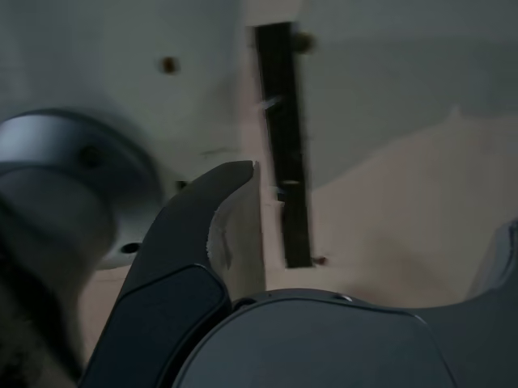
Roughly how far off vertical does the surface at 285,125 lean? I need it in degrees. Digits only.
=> 89
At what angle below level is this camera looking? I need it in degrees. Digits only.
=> 58
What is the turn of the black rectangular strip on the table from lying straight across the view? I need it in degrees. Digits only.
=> 82
